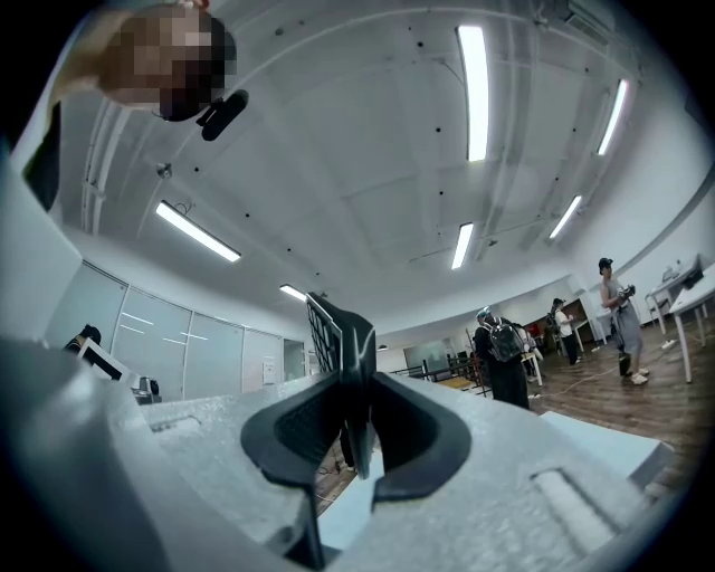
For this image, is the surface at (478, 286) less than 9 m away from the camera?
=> yes
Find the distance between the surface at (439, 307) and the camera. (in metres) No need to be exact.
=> 3.9 m
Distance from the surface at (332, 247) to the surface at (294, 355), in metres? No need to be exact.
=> 3.0 m
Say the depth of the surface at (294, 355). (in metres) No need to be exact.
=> 4.1 m
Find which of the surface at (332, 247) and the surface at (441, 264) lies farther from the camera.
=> the surface at (441, 264)
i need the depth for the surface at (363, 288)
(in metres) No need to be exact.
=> 4.9 m
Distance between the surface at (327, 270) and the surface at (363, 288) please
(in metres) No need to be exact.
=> 1.3 m
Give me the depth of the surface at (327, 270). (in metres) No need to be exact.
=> 4.0 m
